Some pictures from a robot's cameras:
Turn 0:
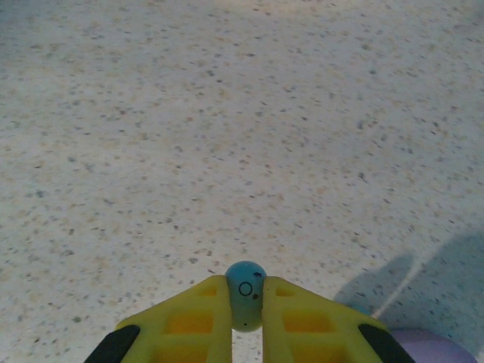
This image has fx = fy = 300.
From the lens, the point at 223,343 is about 0.057 meters away.
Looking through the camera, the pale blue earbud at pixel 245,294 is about 0.087 meters away.
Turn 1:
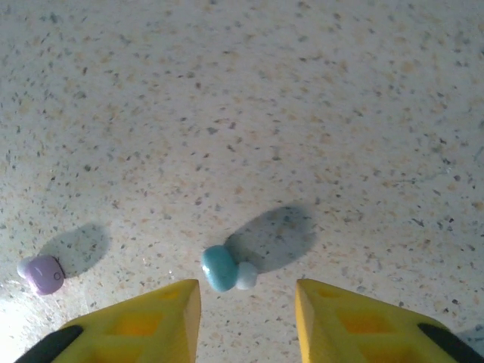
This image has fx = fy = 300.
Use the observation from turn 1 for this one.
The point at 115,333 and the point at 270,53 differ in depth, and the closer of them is the point at 115,333.
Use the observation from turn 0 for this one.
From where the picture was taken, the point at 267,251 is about 0.169 meters away.
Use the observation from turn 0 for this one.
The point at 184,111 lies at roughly 0.180 meters from the camera.
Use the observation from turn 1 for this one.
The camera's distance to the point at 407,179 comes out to 0.121 meters.
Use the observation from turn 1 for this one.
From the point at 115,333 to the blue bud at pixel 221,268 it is 0.067 meters.
